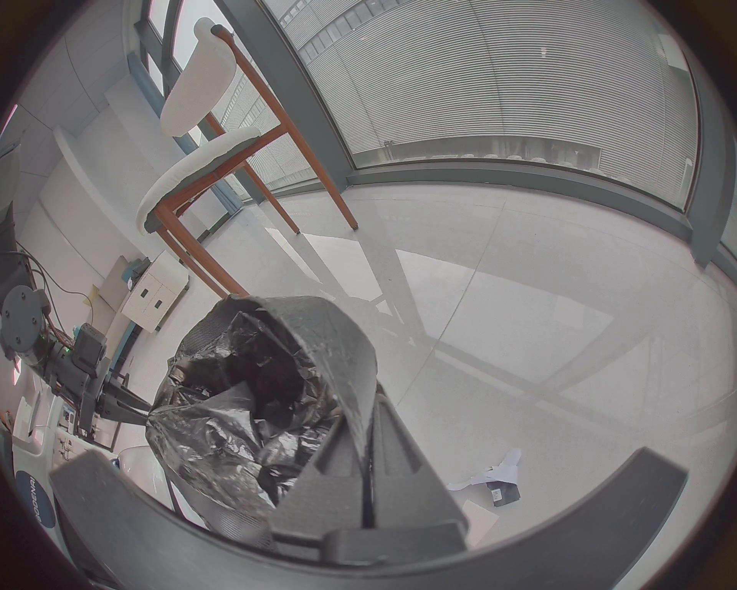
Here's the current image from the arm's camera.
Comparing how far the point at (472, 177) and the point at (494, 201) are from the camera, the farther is the point at (472, 177).
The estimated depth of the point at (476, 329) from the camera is 318mm.
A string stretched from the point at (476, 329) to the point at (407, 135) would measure 807mm.
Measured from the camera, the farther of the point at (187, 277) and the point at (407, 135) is the point at (187, 277).
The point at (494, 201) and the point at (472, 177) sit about 157mm from each other.
